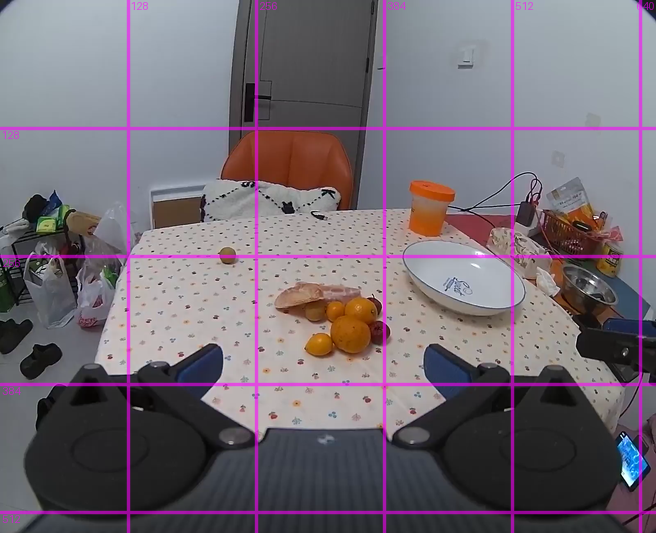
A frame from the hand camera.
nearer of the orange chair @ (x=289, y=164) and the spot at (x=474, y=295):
The spot at (x=474, y=295).
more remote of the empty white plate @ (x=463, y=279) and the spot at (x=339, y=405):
The empty white plate @ (x=463, y=279).
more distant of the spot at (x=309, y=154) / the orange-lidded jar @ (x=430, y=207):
The spot at (x=309, y=154).
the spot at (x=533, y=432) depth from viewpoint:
5 cm.
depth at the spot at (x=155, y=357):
29 cm.
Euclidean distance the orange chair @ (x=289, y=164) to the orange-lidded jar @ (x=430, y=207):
65 cm.
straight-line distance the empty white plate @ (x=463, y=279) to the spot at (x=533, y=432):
47 cm.
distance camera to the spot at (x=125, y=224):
136 cm.
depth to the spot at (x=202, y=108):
145 cm.
